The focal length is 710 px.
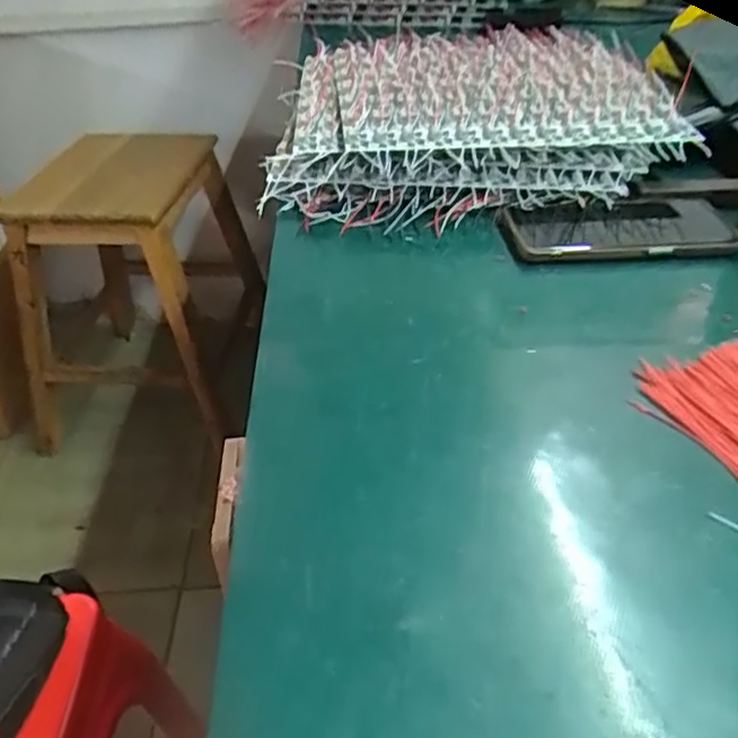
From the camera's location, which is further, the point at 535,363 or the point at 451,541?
the point at 535,363

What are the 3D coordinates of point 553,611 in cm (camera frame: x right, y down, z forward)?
(7.5, 9.8, 28.9)

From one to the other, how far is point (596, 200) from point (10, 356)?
1131mm

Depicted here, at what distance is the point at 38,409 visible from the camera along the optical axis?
52.67 inches

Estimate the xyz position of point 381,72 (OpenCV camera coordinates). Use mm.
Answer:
(12, -285, 685)

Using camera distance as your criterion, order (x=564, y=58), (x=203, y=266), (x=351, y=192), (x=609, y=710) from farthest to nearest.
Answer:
(x=203, y=266) > (x=564, y=58) > (x=351, y=192) > (x=609, y=710)

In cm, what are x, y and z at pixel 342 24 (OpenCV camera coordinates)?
(-4.1, -53.7, 110.9)

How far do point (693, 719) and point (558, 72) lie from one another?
58.6 centimetres

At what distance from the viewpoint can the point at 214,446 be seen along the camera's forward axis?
1.313m

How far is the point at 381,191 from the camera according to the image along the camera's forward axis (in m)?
0.586

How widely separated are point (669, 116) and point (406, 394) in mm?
386

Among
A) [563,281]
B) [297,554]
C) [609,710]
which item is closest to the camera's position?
[609,710]

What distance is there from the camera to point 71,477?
1.298 m

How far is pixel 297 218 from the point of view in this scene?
0.576 m

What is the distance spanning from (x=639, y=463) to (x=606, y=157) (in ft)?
1.044

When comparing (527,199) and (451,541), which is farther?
(527,199)

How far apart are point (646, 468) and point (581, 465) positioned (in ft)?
0.101

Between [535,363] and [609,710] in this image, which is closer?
[609,710]

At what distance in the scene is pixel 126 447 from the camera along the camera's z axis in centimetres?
132.0

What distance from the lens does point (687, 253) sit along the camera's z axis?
51.3 centimetres

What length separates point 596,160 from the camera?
0.575 metres

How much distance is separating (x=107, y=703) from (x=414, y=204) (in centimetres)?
55.0

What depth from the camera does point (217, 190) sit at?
1.418 metres
